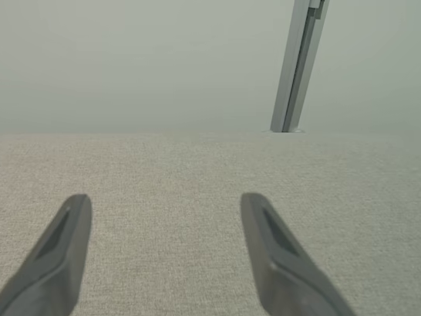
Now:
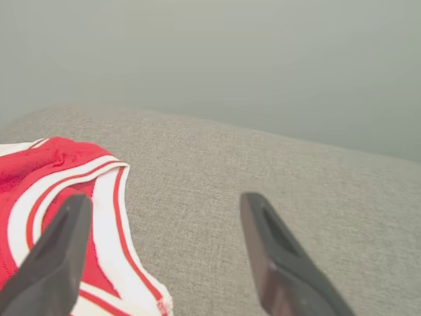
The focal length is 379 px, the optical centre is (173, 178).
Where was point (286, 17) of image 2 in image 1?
[78, 54]
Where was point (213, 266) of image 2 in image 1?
out of view
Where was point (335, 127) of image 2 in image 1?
[142, 129]
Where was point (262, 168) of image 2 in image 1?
[37, 151]
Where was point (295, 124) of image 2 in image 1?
[113, 134]
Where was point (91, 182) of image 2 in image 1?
out of view
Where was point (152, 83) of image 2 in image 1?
out of view
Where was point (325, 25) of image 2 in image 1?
[108, 55]
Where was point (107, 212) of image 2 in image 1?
out of view
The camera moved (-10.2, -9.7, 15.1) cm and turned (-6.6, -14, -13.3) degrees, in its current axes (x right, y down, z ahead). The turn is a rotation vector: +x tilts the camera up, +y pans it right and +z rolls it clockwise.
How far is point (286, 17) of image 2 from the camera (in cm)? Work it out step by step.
In image 1: (78, 54)
Lens distortion: small
Corrected for the turn = (78, 54) rotated by (6.6, 14, 13.3) degrees = (206, -1)
Shift in x = 206 - 286 = -80 px
Pixels from centre = 206 - 173 = 33 px
Depth = (focal length * move right - pixels from centre * move ahead) / shift = (379 * (-10.2) - 33 * 15.1) / (-80) = (-3865.8 - 498.3) / (-80) = -4364.1 / (-80) = 54.6 cm
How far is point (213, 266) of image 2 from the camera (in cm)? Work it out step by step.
In image 1: out of view, so can't triangulate
Estimated depth: about 21.5 cm
